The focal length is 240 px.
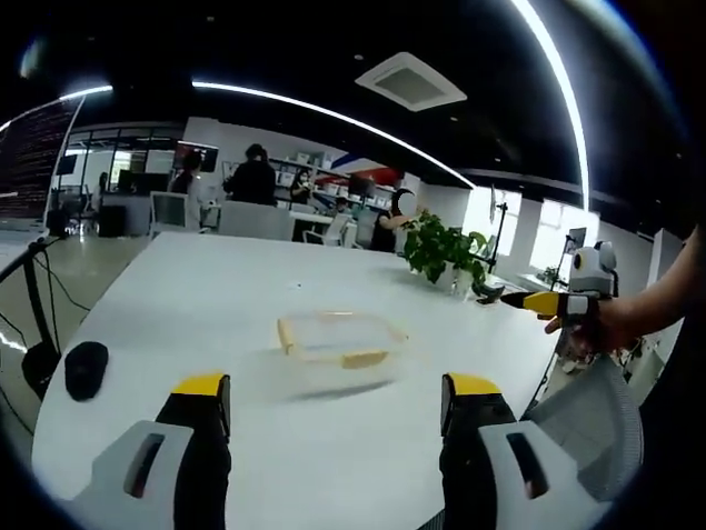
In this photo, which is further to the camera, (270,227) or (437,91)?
(437,91)

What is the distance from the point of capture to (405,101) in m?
2.552

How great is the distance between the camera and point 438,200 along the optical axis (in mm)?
6278

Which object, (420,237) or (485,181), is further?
(485,181)

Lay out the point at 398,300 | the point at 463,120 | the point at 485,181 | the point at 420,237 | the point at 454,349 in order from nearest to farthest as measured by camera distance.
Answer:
1. the point at 454,349
2. the point at 398,300
3. the point at 420,237
4. the point at 463,120
5. the point at 485,181

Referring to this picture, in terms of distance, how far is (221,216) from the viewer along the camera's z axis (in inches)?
50.17

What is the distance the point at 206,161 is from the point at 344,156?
3962 mm

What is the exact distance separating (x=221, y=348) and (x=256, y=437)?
0.548 ft

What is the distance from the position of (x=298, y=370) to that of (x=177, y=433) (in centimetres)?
29.0

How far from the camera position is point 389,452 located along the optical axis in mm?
200

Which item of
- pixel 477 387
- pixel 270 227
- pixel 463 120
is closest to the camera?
pixel 477 387

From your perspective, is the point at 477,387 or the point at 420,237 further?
the point at 420,237

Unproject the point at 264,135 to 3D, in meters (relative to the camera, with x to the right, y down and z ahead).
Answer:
(-2.082, -3.088, 4.681)

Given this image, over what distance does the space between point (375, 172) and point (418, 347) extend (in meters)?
6.276

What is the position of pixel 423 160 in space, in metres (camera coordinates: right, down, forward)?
(1.905, -2.815, 5.728)

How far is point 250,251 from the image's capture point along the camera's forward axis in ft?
2.836

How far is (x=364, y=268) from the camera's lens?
1.003m

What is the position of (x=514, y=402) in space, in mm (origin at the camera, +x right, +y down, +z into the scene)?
(292, 246, 293)

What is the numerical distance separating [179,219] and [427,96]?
9.918 feet

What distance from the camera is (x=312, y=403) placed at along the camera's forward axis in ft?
0.841

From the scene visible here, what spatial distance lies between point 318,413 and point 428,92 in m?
3.114

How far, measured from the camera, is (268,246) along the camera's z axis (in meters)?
1.010

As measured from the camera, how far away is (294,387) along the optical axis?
27.7 centimetres
